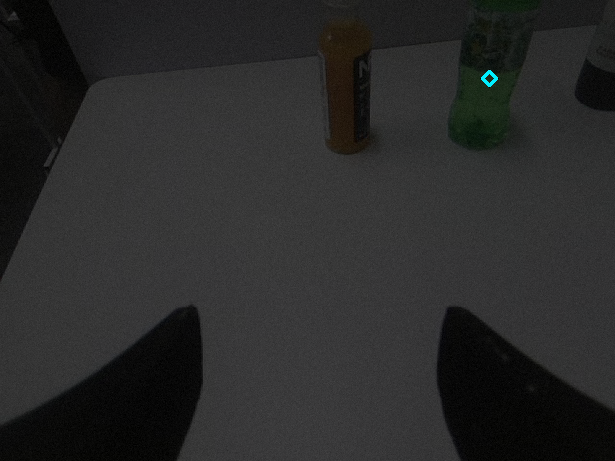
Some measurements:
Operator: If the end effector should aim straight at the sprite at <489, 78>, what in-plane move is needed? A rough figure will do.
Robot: That's 0.15 metres right and 0.04 metres up.
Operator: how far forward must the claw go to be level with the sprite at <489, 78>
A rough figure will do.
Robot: 0.33 metres from the fingertips.
